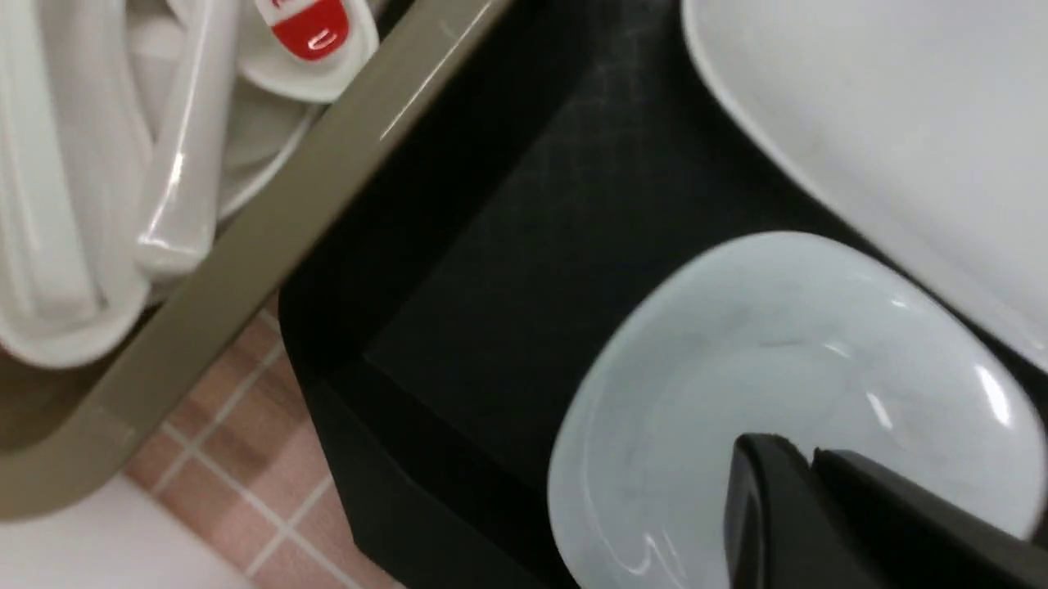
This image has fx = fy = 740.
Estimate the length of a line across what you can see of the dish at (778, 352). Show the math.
Physical size: about 12.8 cm
Edges: (555, 443), (1004, 366)
Size in the image = sqrt((1004 - 555)^2 + (443 - 366)^2) = 456 px
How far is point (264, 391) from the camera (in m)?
0.233
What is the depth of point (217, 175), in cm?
17.1
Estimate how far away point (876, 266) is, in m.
0.216
